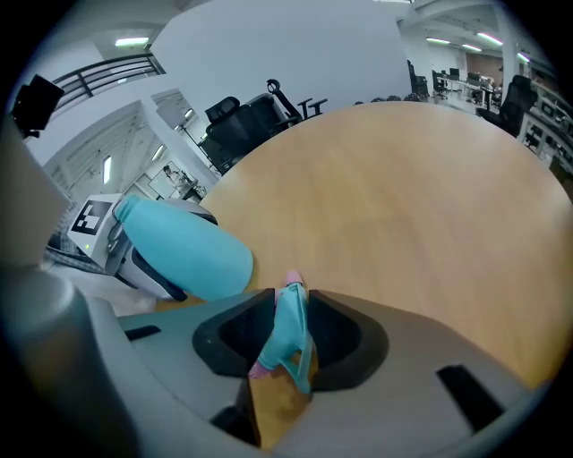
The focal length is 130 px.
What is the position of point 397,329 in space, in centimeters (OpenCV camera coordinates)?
(4.9, 4.7, 4.2)

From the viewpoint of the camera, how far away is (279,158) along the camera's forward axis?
33.9 cm

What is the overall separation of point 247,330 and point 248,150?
1675 millimetres

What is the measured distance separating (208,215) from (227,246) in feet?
0.186

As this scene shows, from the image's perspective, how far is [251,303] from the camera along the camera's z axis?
76 millimetres

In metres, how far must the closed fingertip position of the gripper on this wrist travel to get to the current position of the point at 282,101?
1.937

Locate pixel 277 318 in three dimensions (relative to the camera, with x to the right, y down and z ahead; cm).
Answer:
(-1.0, 7.6, 9.8)

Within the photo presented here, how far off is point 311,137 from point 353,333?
0.441 m

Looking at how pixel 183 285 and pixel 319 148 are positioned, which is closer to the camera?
pixel 183 285

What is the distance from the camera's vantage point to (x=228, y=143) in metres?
1.233

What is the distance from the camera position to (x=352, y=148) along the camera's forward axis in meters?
0.232

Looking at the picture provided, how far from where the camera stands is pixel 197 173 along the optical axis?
2.177m

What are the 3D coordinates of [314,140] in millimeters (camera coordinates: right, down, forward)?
(69, -230, 327)

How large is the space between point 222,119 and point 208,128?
0.161 m

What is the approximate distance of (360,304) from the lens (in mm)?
69

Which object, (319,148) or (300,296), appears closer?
(300,296)

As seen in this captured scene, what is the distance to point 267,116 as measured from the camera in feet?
4.555

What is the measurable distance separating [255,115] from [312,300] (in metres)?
1.848

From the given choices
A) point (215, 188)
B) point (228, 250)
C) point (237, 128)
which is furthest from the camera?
point (237, 128)

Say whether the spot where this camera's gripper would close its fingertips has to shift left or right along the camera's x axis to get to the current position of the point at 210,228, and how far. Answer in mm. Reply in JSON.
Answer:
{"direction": "left", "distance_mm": 68}

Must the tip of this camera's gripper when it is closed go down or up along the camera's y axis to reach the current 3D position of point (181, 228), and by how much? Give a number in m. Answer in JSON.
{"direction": "up", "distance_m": 0.051}

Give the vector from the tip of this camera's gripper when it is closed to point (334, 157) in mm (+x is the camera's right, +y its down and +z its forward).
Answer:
(93, -183, 127)

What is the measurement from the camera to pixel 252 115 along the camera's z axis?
49.57 inches

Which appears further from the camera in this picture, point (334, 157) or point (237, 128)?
point (237, 128)

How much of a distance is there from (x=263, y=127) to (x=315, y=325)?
185.9 cm

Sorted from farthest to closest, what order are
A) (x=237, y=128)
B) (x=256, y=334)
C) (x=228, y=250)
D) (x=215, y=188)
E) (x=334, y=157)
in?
(x=237, y=128), (x=215, y=188), (x=334, y=157), (x=228, y=250), (x=256, y=334)

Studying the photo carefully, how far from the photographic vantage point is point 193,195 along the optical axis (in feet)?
7.203
